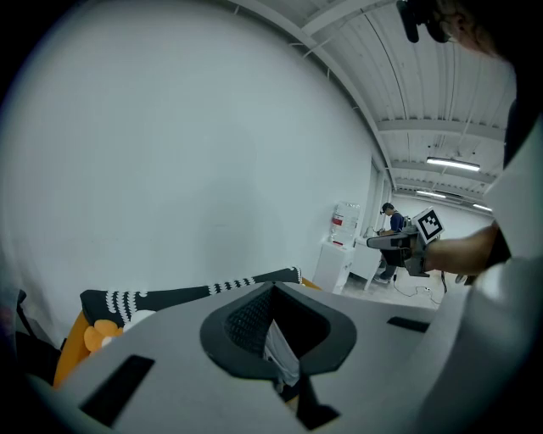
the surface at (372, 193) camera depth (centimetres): 280
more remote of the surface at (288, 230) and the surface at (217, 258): surface at (288, 230)
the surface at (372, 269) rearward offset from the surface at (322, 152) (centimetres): 66
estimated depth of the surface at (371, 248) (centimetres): 176
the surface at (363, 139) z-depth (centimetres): 164
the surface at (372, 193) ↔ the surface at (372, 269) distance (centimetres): 208
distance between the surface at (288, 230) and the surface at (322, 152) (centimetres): 78
